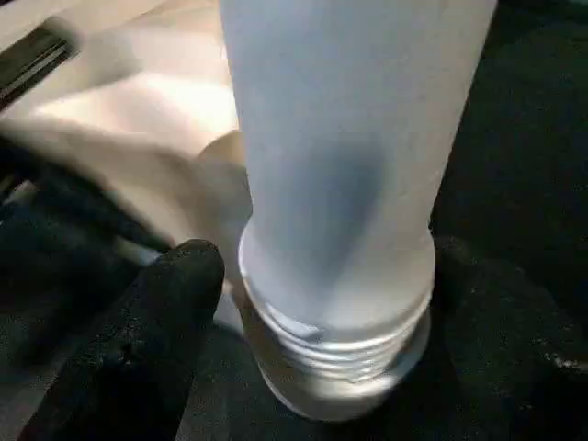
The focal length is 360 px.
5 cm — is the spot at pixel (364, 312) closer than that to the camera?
No
